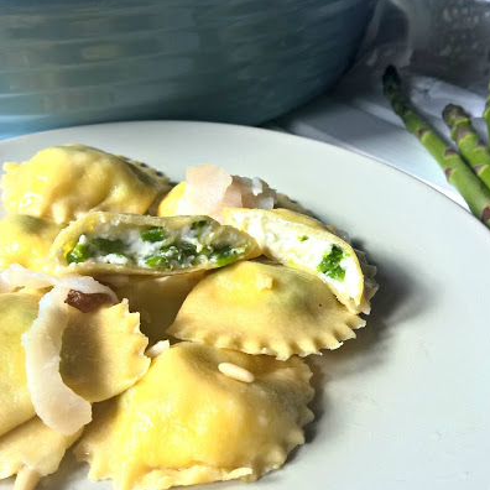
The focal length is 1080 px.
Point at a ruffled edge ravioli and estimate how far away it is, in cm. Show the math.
Location: (199, 420)
Opposite edges: (76, 454), (313, 390)
Size in the image = √((313 − 76)² + (454 − 390)²) = 245 px
True size ≈ 7.0 cm
Depth = focal length × true size / size in the image = 1080 × 7.0 / 245 = 30.9 cm
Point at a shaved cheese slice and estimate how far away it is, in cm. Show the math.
Location: (47, 368)
Opposite edges: (42, 297), (61, 433)
Size in the image = √((61 − 42)² + (433 − 297)²) = 137 px
True size ≈ 3.9 cm
Depth = focal length × true size / size in the image = 1080 × 3.9 / 137 = 30.7 cm
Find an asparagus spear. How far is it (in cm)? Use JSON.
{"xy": [451, 165], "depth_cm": 44.9}
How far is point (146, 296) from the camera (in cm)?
35.3
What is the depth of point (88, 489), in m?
0.29
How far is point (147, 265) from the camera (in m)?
0.34
